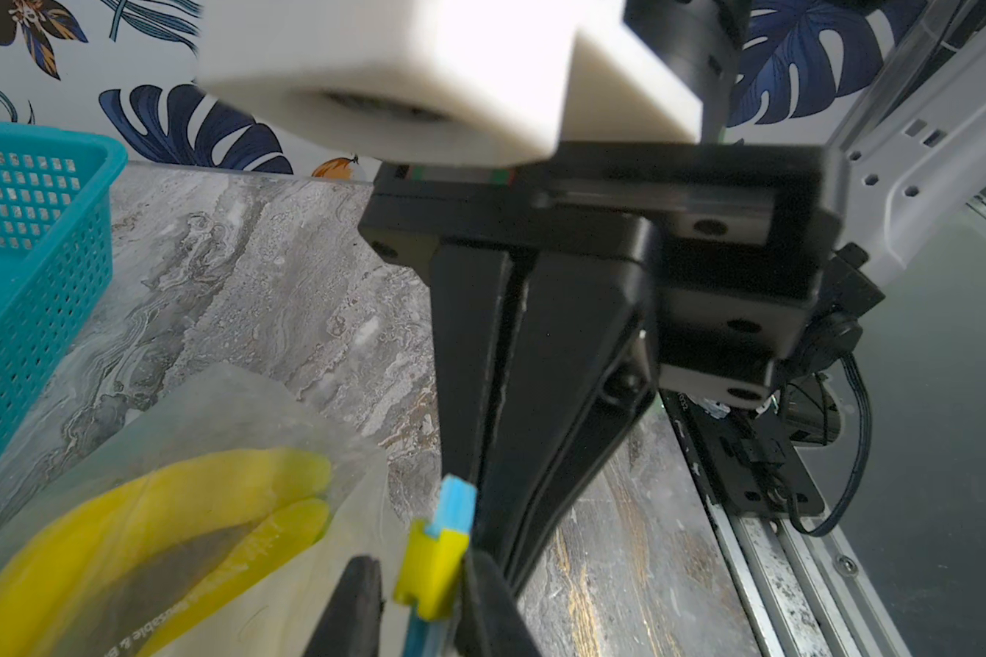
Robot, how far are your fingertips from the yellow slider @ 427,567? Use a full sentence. Measured at the fingertips, my distance to the yellow slider @ 427,567 is 0.9 centimetres.
